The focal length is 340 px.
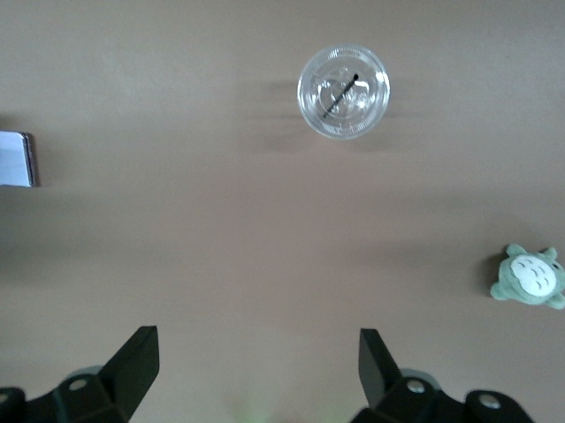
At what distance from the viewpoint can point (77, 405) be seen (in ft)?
0.317

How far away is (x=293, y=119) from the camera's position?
0.510 m

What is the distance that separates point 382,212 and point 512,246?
8.42 inches

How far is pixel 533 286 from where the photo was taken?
482mm

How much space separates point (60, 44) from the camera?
1.652ft

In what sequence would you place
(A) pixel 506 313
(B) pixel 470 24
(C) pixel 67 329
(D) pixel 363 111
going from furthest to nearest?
(C) pixel 67 329 > (A) pixel 506 313 > (B) pixel 470 24 > (D) pixel 363 111

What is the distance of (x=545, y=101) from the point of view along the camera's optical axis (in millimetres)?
484

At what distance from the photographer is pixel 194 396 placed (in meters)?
0.644

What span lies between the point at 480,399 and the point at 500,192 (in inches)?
20.19

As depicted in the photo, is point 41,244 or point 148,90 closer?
point 148,90

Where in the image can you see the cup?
[344,92]

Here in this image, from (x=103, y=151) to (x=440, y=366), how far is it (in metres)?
0.675

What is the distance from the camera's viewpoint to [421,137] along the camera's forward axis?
0.506 meters

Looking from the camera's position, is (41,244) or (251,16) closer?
(251,16)

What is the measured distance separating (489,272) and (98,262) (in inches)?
25.80

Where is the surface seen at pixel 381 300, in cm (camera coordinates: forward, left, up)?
(57.4, -16.7, -15.1)

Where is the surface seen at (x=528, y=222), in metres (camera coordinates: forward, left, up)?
(0.528, -0.385, -0.018)

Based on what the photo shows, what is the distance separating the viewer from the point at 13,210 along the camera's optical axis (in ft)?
1.879
